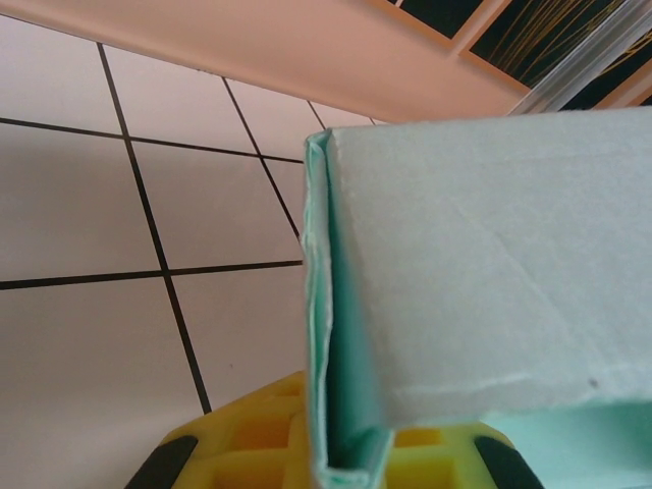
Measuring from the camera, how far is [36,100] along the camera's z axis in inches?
9.02

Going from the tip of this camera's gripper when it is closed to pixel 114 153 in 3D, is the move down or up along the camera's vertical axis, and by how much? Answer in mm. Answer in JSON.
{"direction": "up", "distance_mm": 90}

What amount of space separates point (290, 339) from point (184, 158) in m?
0.140

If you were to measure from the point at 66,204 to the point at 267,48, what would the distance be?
0.870ft

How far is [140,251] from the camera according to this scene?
20.9 cm

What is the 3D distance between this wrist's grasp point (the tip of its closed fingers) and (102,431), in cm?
11.2

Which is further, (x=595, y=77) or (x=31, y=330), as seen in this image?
(x=595, y=77)

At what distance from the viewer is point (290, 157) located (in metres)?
0.341

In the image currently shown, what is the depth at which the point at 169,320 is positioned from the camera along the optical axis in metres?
0.196

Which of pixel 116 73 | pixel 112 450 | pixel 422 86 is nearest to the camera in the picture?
pixel 112 450

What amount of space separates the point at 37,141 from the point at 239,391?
0.171 metres

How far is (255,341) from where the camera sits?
8.48 inches

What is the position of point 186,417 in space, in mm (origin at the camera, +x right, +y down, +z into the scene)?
(-59, 74, 174)

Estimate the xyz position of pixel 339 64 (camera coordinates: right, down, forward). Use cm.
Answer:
(1.7, -20.1, 44.4)

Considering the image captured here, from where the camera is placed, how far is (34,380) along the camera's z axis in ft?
0.496

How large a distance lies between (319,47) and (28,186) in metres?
0.314

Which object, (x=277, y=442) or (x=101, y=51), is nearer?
(x=277, y=442)

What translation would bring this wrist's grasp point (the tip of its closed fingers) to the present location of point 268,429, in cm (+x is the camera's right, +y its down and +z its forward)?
(-1.1, -0.2, -2.3)

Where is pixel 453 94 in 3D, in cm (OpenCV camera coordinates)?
(18.6, -21.9, 57.4)

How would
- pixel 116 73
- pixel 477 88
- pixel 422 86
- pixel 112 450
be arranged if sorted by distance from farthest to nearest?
pixel 477 88
pixel 422 86
pixel 116 73
pixel 112 450

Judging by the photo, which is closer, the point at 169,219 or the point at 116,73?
the point at 169,219

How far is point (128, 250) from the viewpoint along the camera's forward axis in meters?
0.206

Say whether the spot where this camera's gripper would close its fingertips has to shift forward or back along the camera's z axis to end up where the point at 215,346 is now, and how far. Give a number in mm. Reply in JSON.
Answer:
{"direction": "forward", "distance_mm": 107}

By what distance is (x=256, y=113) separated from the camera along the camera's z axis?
0.352 meters

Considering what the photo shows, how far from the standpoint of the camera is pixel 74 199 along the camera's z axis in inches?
8.10

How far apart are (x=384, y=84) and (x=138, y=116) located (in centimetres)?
32.4
